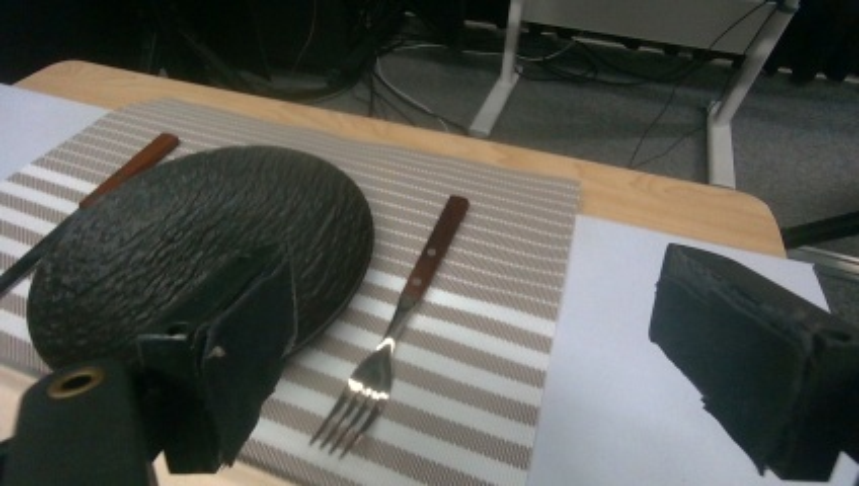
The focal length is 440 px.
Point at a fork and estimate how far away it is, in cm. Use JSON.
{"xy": [365, 395], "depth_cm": 24.2}
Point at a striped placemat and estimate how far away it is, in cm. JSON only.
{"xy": [452, 436], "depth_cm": 22.9}
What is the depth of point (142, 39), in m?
1.306
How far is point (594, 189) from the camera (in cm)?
38.6
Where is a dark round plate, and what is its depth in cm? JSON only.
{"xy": [227, 201], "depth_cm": 32.8}
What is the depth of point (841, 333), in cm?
6.0
